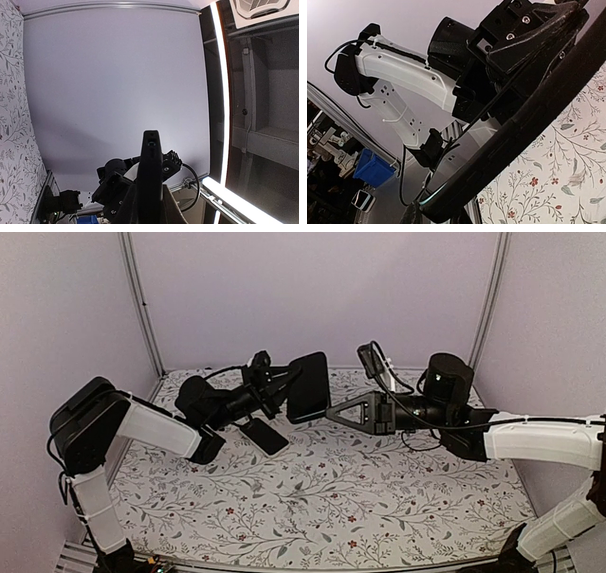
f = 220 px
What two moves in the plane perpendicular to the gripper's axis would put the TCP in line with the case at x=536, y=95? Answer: right 31 mm / up 61 mm
